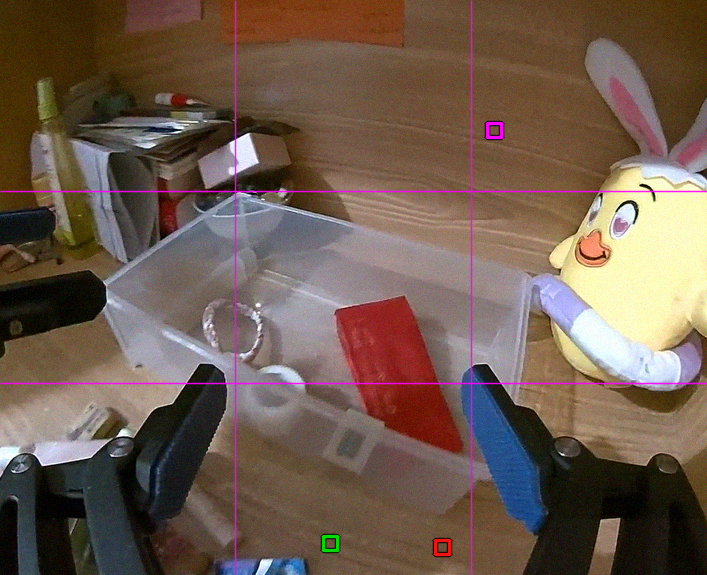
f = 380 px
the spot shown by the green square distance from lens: 17.3 cm
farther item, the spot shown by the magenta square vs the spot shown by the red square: the spot shown by the magenta square
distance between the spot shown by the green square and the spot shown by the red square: 6.2 cm
